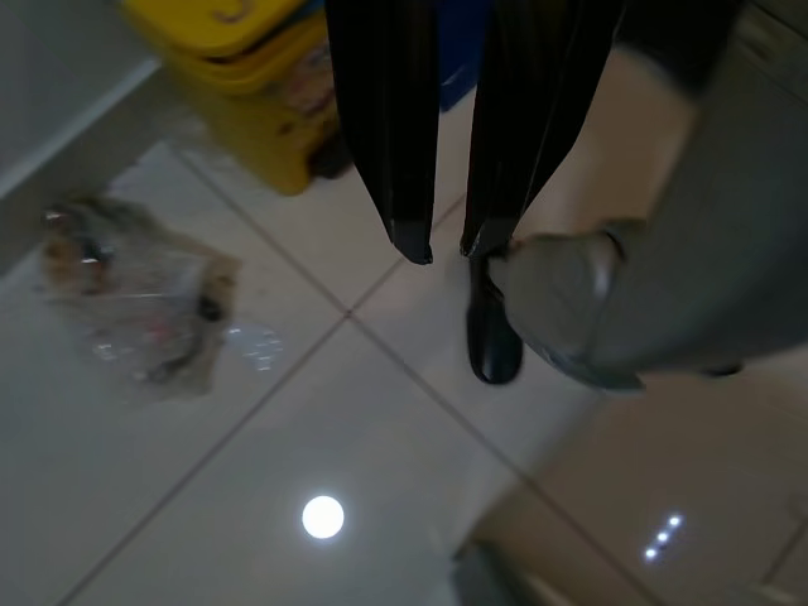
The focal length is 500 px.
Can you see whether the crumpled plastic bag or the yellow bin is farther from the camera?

crumpled plastic bag

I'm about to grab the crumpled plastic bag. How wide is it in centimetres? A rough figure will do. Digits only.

22

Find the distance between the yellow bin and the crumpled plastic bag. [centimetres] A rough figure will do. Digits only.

27

